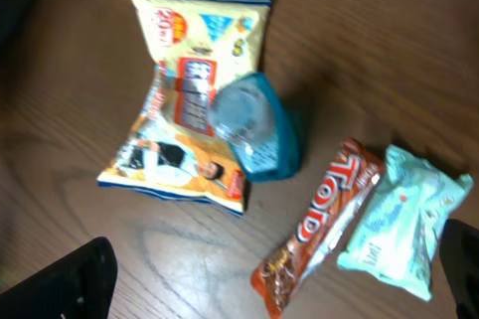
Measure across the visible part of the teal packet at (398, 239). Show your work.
Real size ~ 11.3 cm
Opposite edges: (383, 281), (428, 162)
Size in pixels = sqrt((428 - 383)**2 + (281 - 162)**2) = 127 px
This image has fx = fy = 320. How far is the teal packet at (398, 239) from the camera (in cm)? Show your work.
Distance = focal length * real size / size in pixels = 320 * 11.3 / 127 = 28.5 cm
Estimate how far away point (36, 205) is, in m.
0.359
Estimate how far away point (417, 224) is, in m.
0.270
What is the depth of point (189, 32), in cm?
29.4
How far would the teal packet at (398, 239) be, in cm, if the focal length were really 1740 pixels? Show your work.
Distance = focal length * real size / size in pixels = 1740 * 11.3 / 127 = 154.8 cm
